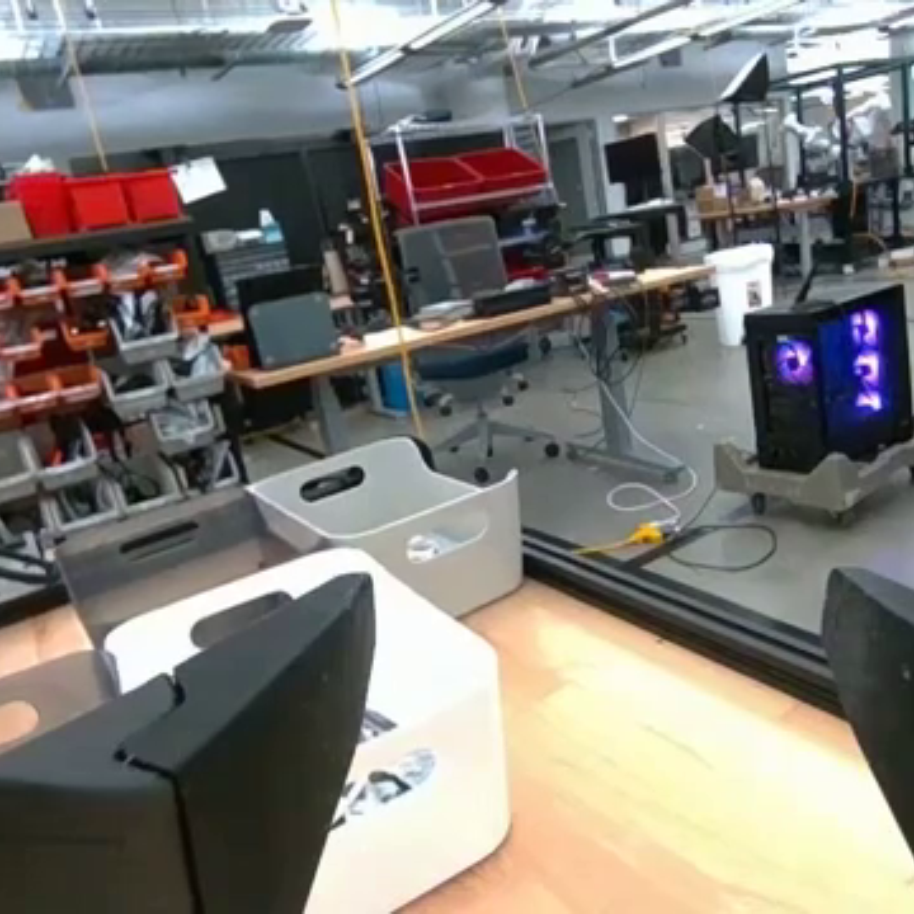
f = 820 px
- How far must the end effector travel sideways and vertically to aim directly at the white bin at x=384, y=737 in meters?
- 0.060 m left, 0.147 m down
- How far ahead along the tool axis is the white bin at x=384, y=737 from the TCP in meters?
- 0.151 m
